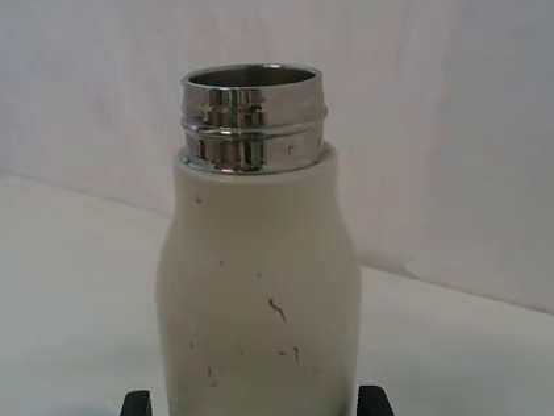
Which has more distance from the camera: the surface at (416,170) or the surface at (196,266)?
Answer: Probably the surface at (416,170).
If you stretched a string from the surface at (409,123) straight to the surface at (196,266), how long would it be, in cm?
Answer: About 31.9 centimetres.
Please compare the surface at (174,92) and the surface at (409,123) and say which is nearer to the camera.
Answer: The surface at (409,123) is in front.
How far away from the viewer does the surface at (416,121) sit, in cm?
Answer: Somewhere near 41.9 centimetres.
